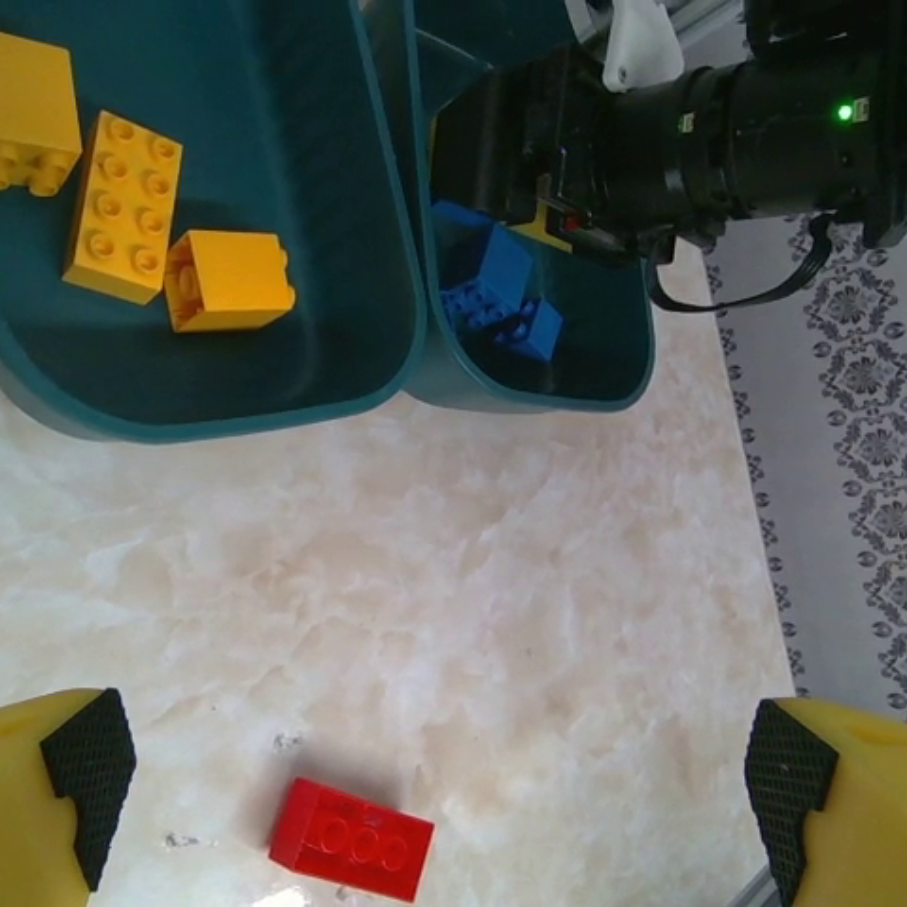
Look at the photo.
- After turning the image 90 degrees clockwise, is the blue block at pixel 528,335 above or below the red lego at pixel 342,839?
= below
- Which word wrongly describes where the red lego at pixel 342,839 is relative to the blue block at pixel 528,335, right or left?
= right
